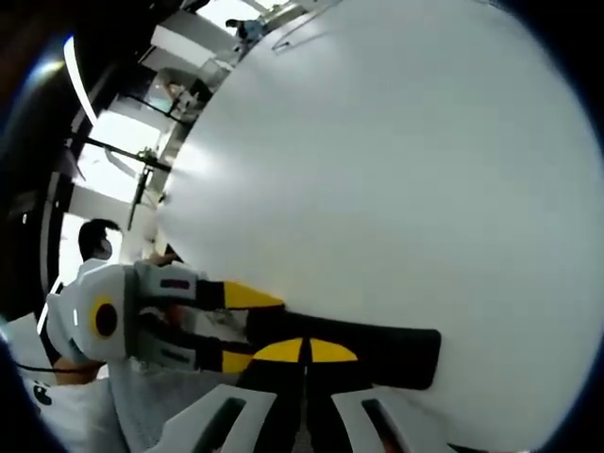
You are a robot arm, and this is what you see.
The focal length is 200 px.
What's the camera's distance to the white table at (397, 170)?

127mm

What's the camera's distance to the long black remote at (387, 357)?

91mm

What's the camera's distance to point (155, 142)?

2557mm

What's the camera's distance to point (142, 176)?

610mm

